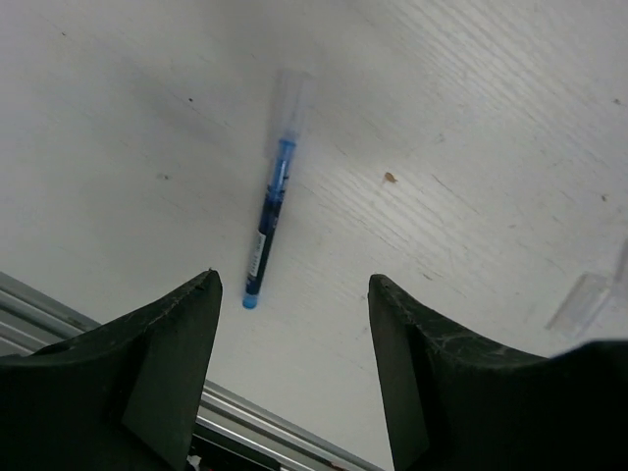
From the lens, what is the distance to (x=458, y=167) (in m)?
0.19

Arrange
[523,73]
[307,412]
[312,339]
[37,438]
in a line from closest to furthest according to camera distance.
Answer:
[37,438] < [523,73] < [312,339] < [307,412]

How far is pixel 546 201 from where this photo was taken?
19.3 cm

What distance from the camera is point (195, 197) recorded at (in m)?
0.21

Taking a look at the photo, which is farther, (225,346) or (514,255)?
(225,346)

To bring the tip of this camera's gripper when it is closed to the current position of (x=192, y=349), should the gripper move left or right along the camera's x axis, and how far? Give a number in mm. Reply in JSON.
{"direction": "left", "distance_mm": 29}

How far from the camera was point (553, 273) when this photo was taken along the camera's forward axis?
215 millimetres

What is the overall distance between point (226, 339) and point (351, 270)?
106 millimetres

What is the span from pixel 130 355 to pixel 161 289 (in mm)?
185

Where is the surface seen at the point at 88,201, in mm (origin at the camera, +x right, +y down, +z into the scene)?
(-126, -22, 221)

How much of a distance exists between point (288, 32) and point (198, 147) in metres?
0.07

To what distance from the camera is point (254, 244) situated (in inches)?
8.84

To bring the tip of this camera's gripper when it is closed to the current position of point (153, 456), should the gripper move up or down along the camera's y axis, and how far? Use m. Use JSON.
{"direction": "down", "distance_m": 0.033}

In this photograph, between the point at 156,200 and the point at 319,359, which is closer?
the point at 156,200

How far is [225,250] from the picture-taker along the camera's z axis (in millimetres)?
229

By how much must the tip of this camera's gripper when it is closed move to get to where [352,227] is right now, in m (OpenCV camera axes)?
(0.031, -0.023, 0.063)

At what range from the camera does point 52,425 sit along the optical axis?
5.7cm

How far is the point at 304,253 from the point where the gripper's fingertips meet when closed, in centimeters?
7.6

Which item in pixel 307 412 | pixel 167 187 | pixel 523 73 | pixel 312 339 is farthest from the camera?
pixel 307 412

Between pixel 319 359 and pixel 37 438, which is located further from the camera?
pixel 319 359

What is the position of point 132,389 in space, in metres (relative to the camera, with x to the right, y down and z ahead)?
(-0.035, 0.030, 0.077)

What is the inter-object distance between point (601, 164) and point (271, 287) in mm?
185

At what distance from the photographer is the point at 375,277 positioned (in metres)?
0.14

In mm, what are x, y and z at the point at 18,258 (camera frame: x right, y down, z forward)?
(-189, 13, 250)

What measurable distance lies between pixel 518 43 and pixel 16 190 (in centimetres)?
27.1

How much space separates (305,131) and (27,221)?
18.1 centimetres

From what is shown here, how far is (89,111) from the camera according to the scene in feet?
0.63
